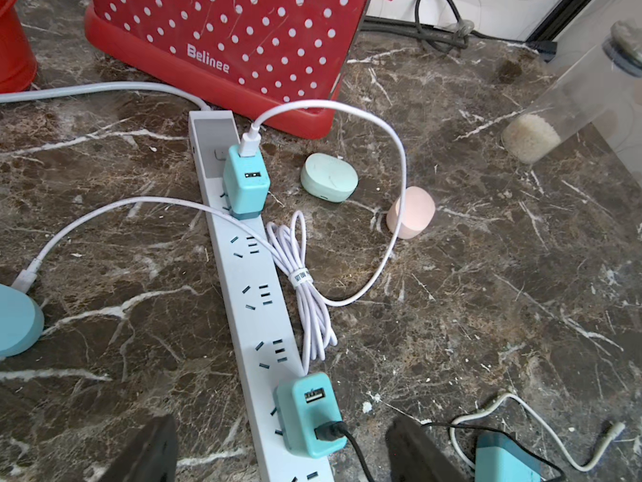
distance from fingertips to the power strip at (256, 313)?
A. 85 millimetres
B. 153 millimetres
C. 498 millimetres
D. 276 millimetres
B
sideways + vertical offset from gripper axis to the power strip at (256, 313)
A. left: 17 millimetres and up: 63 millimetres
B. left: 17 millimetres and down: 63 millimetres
B
